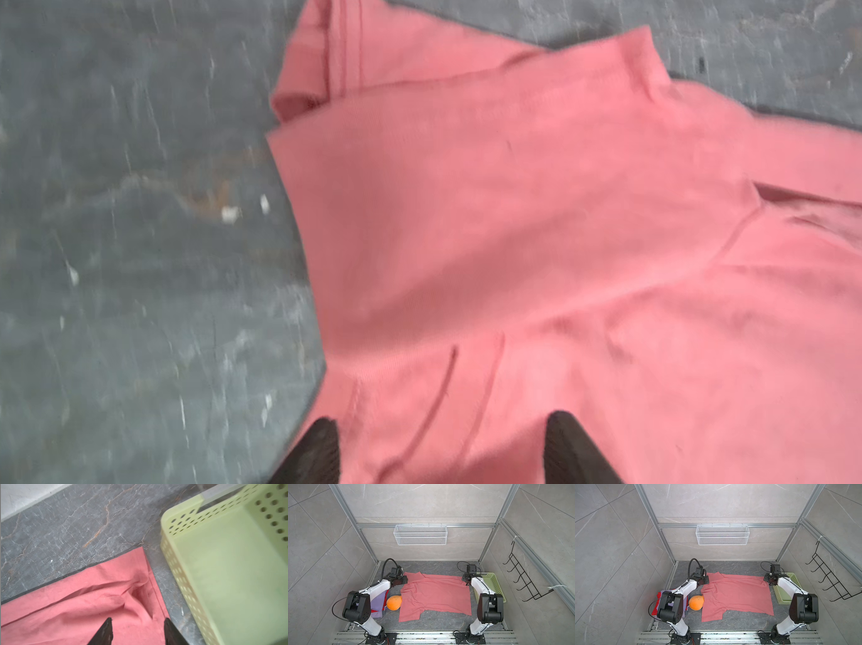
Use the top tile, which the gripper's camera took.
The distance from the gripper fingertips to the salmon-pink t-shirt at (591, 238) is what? 128 millimetres
